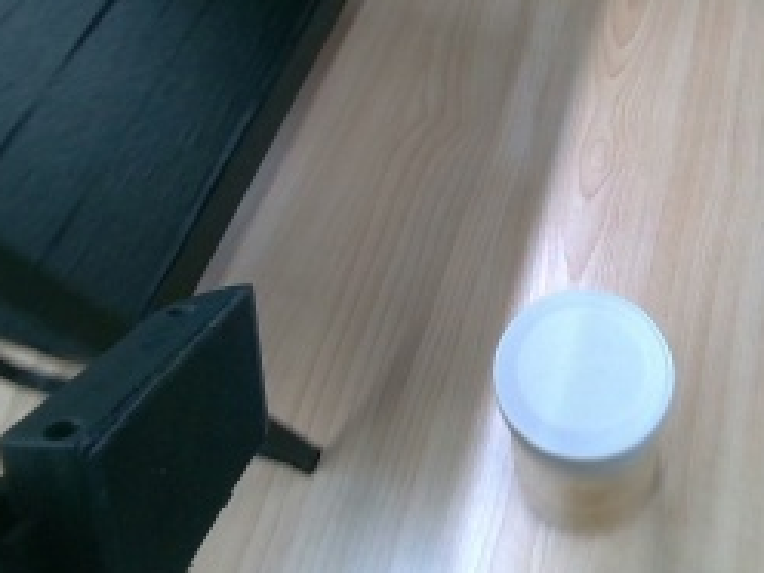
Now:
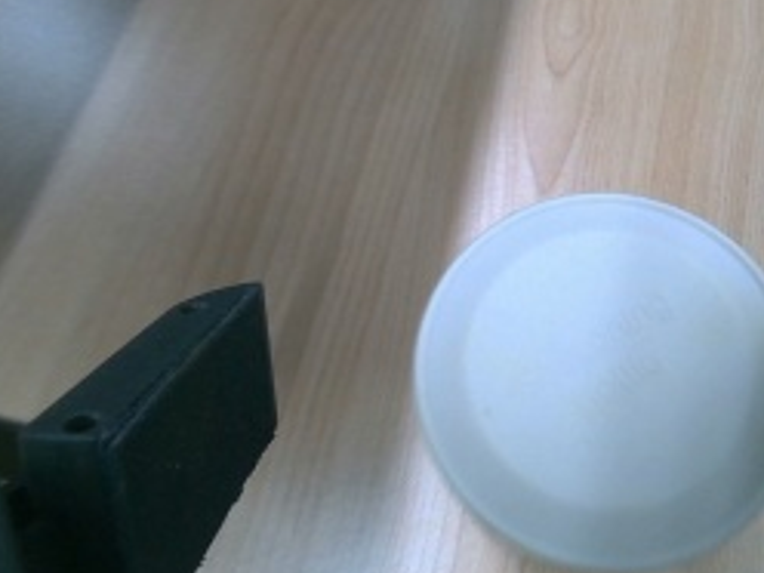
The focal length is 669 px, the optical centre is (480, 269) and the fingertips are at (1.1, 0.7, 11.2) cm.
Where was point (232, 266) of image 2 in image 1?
[358, 322]
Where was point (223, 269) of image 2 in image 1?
[352, 324]
